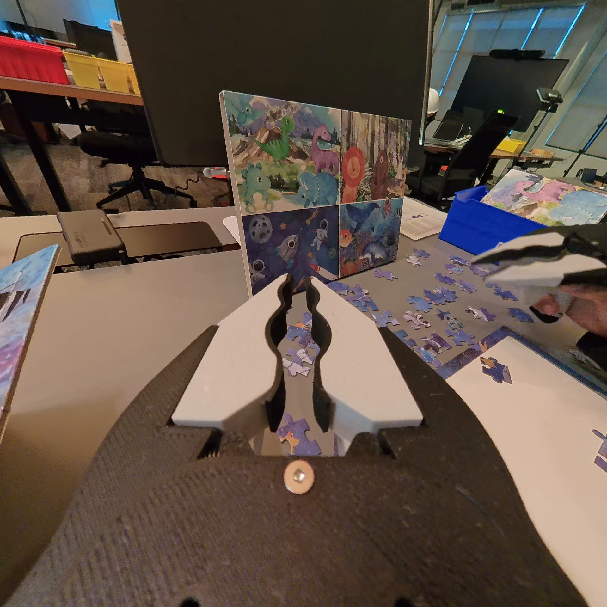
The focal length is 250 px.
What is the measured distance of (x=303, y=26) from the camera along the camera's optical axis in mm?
291

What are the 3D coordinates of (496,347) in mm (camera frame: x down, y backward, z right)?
(59, -341, 259)

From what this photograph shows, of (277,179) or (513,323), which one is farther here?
(513,323)

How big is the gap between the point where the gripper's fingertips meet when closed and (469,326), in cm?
32.7

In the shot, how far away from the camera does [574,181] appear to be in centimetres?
153.4

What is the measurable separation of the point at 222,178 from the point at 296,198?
2788 mm

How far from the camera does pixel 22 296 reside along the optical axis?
0.107 metres

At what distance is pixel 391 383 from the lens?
7.4cm

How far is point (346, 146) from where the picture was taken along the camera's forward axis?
336 millimetres

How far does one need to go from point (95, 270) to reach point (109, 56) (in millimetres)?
2566

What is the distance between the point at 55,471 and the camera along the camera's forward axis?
172 mm

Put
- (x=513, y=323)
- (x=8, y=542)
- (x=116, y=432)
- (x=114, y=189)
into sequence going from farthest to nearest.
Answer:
(x=114, y=189) > (x=513, y=323) > (x=8, y=542) > (x=116, y=432)

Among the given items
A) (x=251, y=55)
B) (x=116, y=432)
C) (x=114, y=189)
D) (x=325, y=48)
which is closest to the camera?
(x=116, y=432)

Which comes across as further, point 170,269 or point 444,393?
point 170,269

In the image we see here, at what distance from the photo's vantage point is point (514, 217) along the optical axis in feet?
1.591

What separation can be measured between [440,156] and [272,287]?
2.905 m

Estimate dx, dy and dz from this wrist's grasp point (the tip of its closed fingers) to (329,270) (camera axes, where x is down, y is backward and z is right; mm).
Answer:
(-35, -233, 40)

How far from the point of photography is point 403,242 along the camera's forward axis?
559 millimetres

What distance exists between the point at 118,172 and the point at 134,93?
158.5 cm

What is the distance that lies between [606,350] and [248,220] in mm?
454

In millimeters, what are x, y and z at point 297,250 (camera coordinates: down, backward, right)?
(-70, -338, -7)

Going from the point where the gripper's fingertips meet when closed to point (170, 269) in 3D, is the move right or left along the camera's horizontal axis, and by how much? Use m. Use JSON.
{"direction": "left", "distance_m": 0.186}

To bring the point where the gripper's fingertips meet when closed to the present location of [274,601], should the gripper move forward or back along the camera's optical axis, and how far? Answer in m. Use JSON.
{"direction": "back", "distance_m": 0.116}

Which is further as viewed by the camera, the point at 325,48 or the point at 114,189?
the point at 114,189

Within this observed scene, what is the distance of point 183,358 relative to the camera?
82 millimetres

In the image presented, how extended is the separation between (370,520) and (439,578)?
1.1 centimetres

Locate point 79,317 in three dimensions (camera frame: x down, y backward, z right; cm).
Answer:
(1.5, -27.1, -23.8)
